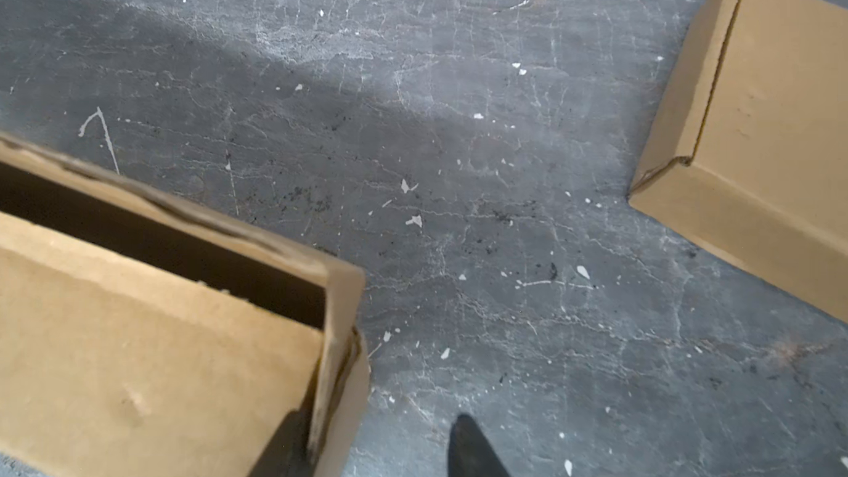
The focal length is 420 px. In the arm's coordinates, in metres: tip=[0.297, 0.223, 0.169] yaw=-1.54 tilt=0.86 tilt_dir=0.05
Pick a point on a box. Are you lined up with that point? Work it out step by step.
Box: pixel (817, 162)
Going straight down, the gripper lands at: (381, 397)
Error right in the image ≈ 0.245 m
Error up in the image ≈ 0.113 m
Image right, in the arm's axes = (cos(yaw), sin(yaw)) = (cos(-1.54), sin(-1.54)) = (0.031, -1.000)
Image up, in the arm's axes = (-sin(yaw), cos(yaw)) = (1.000, 0.031)
Move = error right * image right + error up * image up = 0.245 * (0.031, -1.000) + 0.113 * (1.000, 0.031) = (0.121, -0.241) m
Goal = tip + move = (0.297, 0.223) + (0.121, -0.241) = (0.418, -0.018) m
Distance to move = sqrt(0.121^2 + (-0.241)^2) = 0.270 m
Lined up (within 0.02 m)? 0.270 >= 0.02, so no
